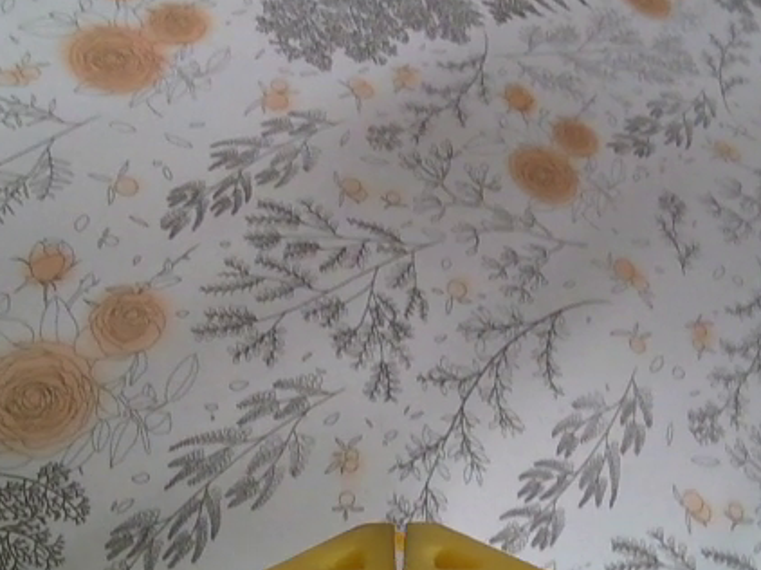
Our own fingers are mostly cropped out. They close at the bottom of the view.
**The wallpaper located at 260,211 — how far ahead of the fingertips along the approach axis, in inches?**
Roughly 8.8 in

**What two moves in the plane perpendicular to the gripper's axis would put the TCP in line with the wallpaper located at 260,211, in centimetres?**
Left: 5.7 cm / down: 2.7 cm

